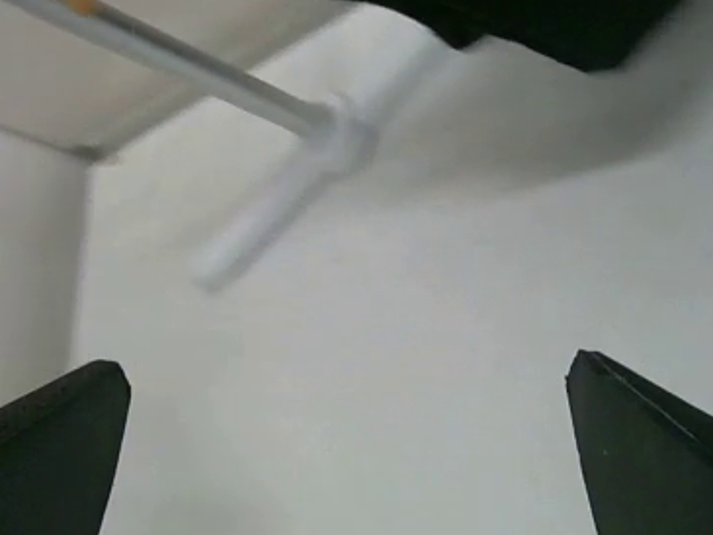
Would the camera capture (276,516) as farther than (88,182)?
No

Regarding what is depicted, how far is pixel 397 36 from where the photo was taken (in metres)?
0.551

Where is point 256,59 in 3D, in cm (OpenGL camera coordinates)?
(-8.9, 18.6, -69.5)

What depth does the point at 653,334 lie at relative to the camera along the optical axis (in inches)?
15.31

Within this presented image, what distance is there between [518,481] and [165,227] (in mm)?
448

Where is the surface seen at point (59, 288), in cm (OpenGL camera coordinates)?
(-33.6, -2.4, -88.0)

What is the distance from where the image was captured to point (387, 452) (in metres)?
0.494

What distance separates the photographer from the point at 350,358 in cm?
53.4

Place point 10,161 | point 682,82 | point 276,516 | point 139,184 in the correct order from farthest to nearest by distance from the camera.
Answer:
1. point 10,161
2. point 139,184
3. point 276,516
4. point 682,82

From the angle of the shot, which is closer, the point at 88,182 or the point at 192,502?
the point at 192,502

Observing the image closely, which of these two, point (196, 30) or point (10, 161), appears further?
point (10, 161)

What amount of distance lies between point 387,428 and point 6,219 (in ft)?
2.025

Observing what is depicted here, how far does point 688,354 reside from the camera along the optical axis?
37.4 centimetres

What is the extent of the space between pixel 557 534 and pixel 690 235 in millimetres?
170

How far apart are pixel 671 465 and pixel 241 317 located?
549mm

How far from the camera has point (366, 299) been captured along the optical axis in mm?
535

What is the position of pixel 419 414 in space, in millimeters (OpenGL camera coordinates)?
(39, -92, -483)

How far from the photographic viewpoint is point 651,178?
40.8 centimetres

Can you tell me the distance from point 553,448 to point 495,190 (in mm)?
161

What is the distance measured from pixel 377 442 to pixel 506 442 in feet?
0.322

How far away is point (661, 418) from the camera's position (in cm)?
10.5

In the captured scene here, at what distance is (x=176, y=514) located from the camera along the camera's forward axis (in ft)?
2.088

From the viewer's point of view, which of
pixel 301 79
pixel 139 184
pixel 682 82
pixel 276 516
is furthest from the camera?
pixel 139 184
